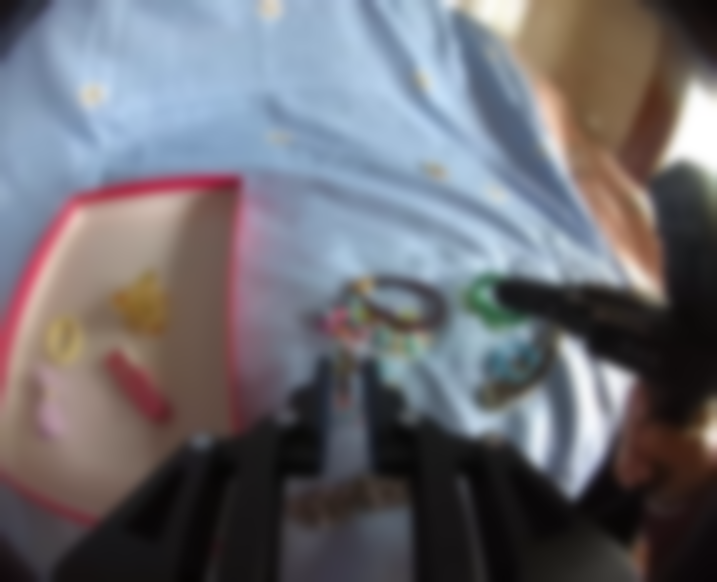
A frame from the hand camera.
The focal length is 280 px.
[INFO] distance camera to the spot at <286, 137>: 33.1 cm
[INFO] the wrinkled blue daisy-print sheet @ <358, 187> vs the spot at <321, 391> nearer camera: the spot at <321, 391>
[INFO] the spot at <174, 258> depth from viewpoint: 19.5 cm
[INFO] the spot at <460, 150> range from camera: 45.8 cm
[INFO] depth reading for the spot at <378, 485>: 12.6 cm
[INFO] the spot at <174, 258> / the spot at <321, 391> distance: 18.1 cm
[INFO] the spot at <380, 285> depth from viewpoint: 22.1 cm
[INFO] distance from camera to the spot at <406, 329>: 19.7 cm
